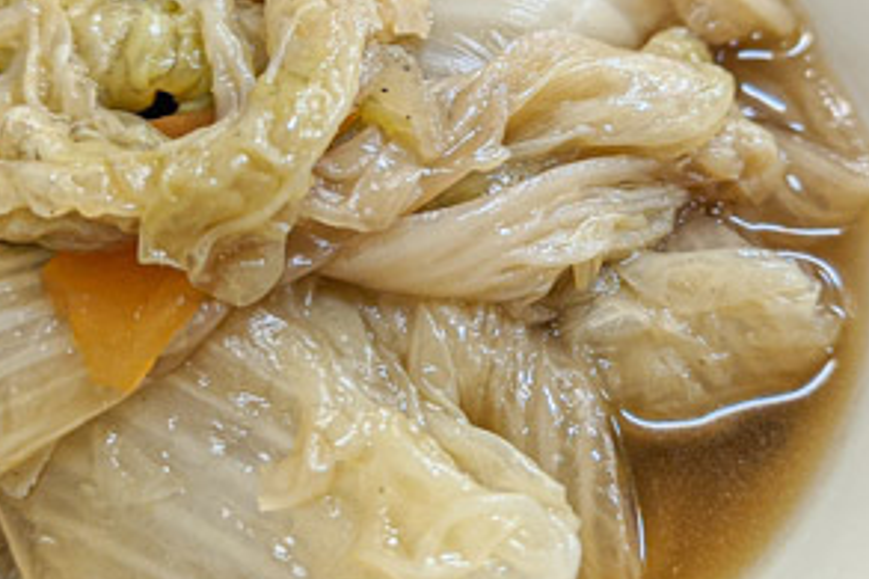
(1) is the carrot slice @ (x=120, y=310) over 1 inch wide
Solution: No.
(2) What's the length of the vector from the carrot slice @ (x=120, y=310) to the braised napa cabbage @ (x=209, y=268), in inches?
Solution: 0.4 inches.
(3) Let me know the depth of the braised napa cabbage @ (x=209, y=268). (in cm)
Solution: 19.2 centimeters.
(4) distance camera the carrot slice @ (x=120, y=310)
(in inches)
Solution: 7.6 inches.
